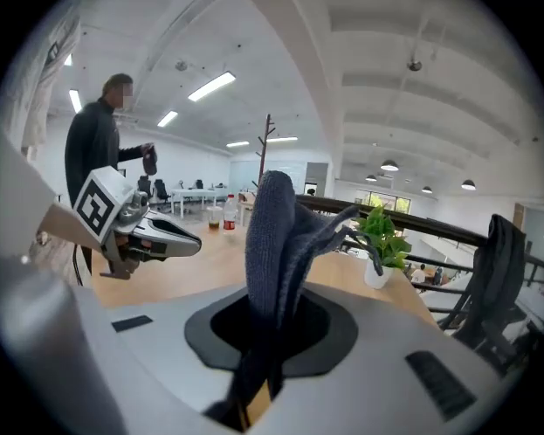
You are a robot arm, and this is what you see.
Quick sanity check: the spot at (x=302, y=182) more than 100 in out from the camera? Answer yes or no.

yes

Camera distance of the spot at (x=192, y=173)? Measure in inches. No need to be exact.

214 in

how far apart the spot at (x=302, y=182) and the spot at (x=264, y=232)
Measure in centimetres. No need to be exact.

547 cm

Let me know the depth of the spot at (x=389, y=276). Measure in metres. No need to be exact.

0.33 m

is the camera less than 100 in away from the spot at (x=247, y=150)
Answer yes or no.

no

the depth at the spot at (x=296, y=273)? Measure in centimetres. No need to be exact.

7 cm

